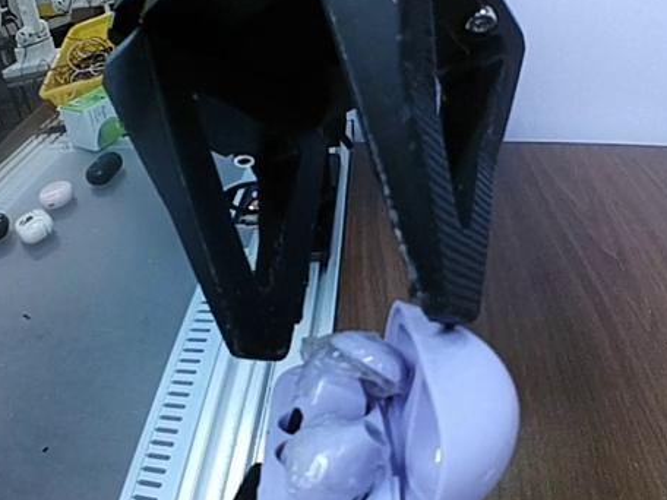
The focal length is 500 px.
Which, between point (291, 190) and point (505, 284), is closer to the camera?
point (291, 190)

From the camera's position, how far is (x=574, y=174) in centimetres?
56.5

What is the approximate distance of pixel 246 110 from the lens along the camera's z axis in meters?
0.120

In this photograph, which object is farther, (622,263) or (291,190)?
(622,263)

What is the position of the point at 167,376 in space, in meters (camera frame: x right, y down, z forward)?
(-0.129, 0.100, 0.365)

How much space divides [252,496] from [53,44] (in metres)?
1.361

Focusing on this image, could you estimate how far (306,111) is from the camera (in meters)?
0.142

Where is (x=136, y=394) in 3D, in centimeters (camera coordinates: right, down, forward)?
(-15.0, 11.2, 35.2)

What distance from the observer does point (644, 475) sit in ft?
0.878

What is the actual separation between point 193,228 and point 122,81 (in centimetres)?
4.1

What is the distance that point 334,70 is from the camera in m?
0.131

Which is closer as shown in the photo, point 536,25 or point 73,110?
point 536,25

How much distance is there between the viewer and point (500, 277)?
0.434m

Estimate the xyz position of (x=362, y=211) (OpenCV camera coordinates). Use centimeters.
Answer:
(3.1, -4.1, 53.0)

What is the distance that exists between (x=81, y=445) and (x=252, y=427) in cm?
13.0

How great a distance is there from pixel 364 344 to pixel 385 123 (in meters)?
0.037

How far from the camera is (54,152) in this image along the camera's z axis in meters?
0.705

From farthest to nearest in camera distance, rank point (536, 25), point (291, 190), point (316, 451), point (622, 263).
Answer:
point (536, 25)
point (622, 263)
point (291, 190)
point (316, 451)

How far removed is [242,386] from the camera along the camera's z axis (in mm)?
356

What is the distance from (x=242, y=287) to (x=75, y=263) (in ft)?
1.502

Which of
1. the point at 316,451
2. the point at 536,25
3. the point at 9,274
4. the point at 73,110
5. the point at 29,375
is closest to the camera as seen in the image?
the point at 316,451

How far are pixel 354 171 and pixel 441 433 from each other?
0.546 meters

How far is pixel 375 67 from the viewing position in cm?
6.9
